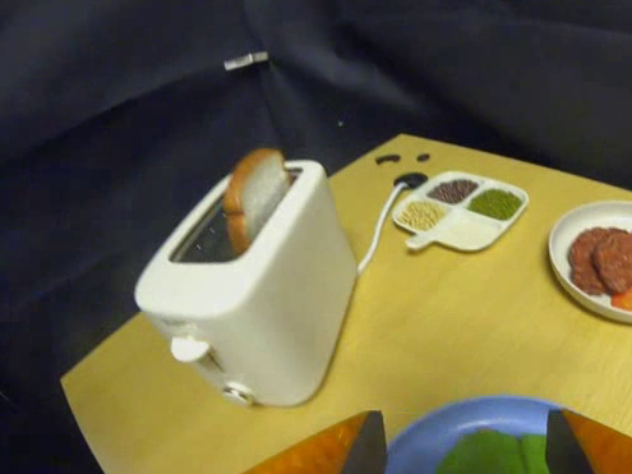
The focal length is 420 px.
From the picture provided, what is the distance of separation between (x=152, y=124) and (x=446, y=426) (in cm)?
84.7

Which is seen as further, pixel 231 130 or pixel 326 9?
pixel 231 130

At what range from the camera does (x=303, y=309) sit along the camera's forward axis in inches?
13.99

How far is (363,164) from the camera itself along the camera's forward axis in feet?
2.490

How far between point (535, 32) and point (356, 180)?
0.402m

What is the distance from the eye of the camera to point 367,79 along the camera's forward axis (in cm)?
82.1

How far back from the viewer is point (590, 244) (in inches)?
15.91

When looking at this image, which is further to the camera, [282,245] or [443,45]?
[443,45]

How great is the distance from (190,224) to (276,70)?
0.707 metres

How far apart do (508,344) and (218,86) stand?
2.784ft

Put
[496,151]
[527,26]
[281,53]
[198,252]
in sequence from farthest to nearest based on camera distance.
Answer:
[281,53] > [496,151] > [527,26] > [198,252]

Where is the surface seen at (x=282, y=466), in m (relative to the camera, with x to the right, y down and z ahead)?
(-0.016, 0.076, 0.108)

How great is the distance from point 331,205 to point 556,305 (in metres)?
0.264

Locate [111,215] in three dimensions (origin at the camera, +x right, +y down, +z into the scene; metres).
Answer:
(-0.466, -0.058, 0.852)

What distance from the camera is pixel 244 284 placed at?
289 mm

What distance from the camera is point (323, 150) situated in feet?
3.383

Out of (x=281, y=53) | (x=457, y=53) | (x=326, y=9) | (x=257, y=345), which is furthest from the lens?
(x=281, y=53)

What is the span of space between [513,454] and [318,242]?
0.872 feet

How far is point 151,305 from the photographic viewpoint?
0.297 meters

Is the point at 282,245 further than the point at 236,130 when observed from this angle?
No

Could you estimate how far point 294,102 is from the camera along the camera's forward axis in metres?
0.971

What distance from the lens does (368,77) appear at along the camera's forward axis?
2.678ft

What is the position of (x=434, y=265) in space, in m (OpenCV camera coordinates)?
(0.141, 0.038, 0.484)
